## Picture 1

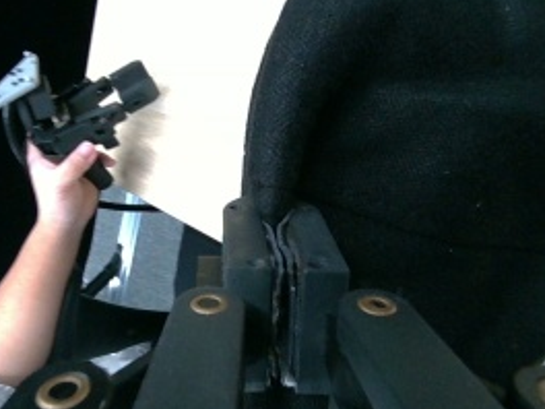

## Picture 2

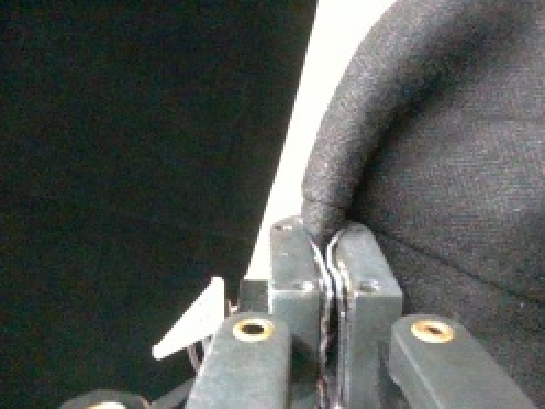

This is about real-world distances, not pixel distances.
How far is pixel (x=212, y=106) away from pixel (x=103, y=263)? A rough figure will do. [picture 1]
1573 mm
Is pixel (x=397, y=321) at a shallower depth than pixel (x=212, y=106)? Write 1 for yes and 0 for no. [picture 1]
1
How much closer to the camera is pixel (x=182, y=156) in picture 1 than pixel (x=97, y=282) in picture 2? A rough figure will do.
720 mm
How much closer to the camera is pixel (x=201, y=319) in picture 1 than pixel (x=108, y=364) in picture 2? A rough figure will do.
1204 mm
